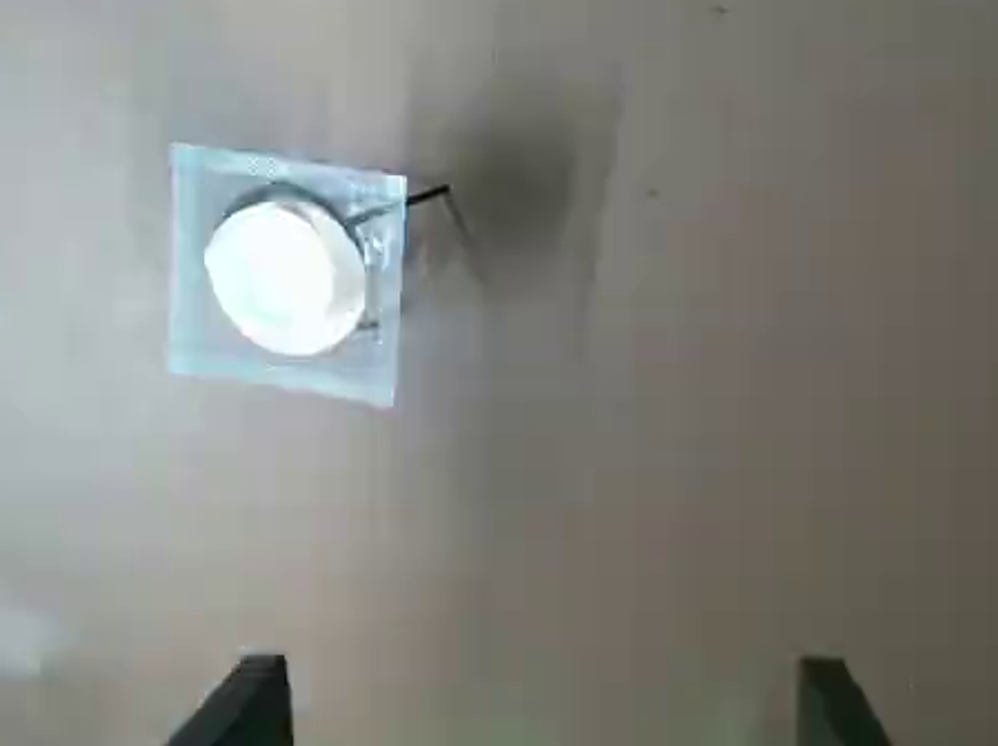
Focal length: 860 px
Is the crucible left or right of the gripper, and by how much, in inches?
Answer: Just about 6.1 inches to the left.
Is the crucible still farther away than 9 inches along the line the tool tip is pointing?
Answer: Yes.
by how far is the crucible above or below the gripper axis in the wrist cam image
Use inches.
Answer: I'd say 2.7 inches up.
